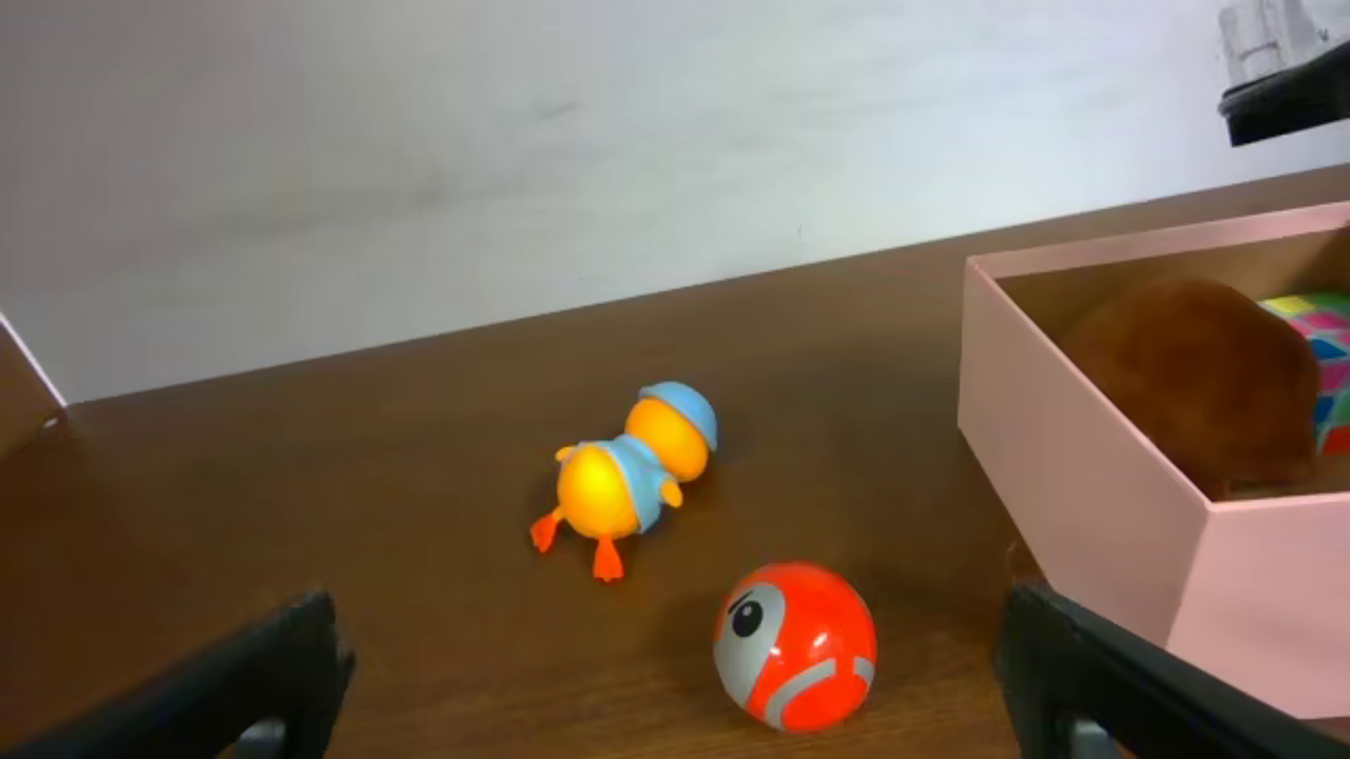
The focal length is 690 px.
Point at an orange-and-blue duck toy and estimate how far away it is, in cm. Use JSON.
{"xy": [621, 475], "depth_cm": 33.5}
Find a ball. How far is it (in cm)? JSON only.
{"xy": [794, 646], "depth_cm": 22.4}
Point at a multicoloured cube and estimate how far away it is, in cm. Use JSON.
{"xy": [1315, 313], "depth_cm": 31.9}
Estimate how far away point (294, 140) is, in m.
0.55
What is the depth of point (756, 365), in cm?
48.9
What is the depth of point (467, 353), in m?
0.59
